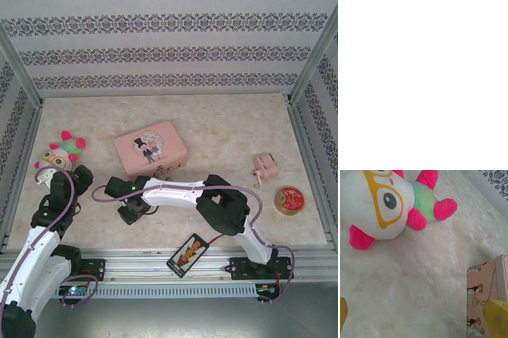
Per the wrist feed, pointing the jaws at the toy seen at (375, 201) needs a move up.
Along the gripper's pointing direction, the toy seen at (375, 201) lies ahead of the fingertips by 11.7 centimeters.
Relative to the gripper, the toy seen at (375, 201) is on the left.
